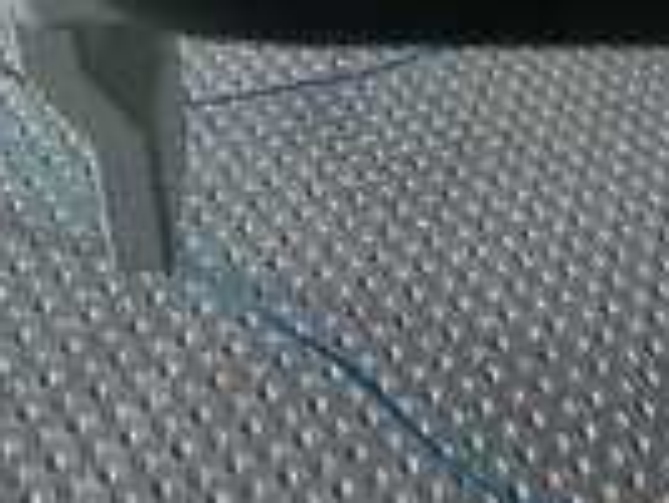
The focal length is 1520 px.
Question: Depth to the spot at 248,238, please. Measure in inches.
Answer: It's about 26in away.

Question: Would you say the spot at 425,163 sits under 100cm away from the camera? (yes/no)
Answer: yes

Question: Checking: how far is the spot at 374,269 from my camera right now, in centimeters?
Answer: It's roughly 65cm from the lens.

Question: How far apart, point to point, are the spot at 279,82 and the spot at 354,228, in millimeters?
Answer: It's about 129mm.

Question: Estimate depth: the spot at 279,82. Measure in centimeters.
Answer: The depth is 77cm.

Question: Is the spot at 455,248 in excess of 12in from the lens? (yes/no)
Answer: yes

